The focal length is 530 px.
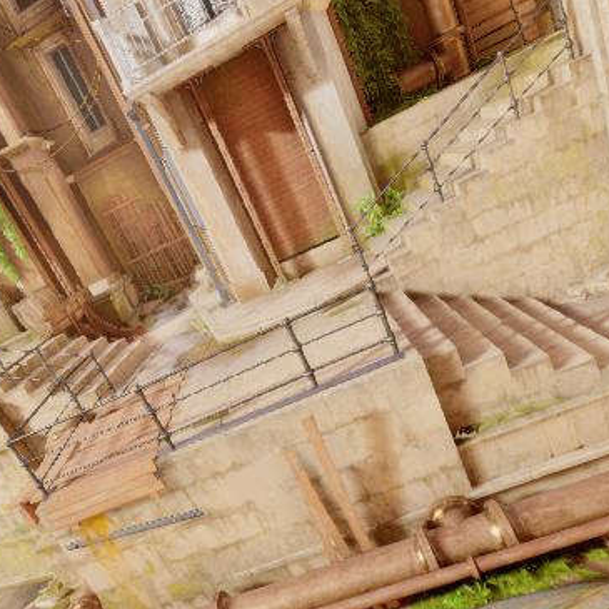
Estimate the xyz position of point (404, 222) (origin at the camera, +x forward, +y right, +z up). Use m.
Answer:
(10.04, 1.70, 1.37)

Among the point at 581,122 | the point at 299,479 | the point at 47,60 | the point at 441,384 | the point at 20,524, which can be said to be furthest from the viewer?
the point at 47,60

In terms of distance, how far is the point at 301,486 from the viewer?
625 cm

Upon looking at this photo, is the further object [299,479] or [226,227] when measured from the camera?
[226,227]

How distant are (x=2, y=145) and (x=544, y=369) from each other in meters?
14.6

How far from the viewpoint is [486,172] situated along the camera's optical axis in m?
8.93

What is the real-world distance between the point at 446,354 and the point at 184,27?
8271 millimetres

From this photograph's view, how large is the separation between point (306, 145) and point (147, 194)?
7407mm

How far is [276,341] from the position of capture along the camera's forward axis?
897cm

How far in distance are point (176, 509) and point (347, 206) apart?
22.7 ft

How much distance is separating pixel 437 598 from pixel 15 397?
8494mm

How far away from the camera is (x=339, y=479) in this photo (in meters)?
6.30

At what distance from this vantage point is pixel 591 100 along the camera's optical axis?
879 centimetres

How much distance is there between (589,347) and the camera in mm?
7322

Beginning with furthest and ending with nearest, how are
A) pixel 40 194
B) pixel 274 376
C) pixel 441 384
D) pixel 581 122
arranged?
pixel 40 194
pixel 581 122
pixel 274 376
pixel 441 384

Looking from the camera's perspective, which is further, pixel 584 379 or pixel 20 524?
pixel 20 524

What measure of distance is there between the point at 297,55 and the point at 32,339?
9585mm

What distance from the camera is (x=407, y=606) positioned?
7061 mm

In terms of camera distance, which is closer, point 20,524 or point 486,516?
point 486,516

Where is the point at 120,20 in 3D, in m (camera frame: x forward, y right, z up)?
(10.35, -3.49, 5.20)

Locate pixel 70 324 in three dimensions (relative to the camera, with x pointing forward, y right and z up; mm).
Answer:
(13332, -6128, -558)

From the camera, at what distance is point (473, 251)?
9.23m

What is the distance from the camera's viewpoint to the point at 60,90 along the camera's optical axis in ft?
52.1
